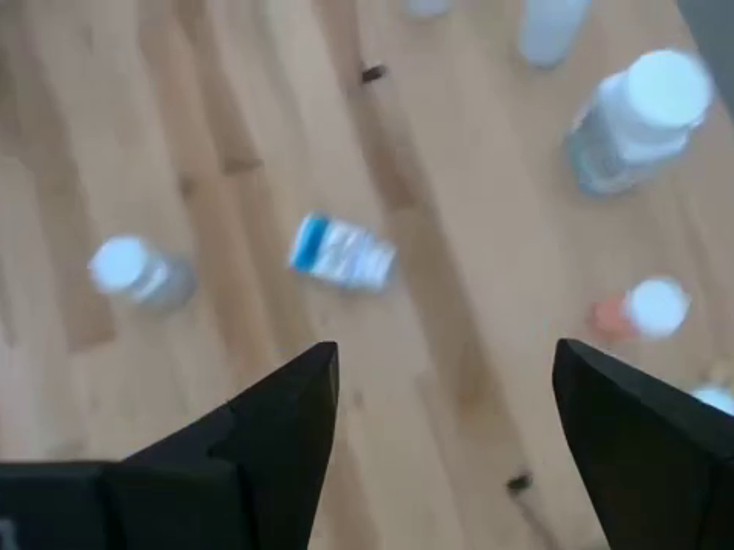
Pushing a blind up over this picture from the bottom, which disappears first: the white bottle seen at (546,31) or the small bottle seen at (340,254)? the small bottle
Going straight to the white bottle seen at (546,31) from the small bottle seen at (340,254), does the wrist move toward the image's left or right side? right
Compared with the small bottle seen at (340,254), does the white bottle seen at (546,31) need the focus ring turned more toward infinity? no
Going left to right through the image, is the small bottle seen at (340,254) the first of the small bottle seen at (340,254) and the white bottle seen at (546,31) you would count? yes
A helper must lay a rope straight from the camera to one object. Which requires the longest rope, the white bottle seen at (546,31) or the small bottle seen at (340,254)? the small bottle
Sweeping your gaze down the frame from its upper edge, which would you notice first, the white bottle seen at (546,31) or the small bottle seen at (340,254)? the white bottle
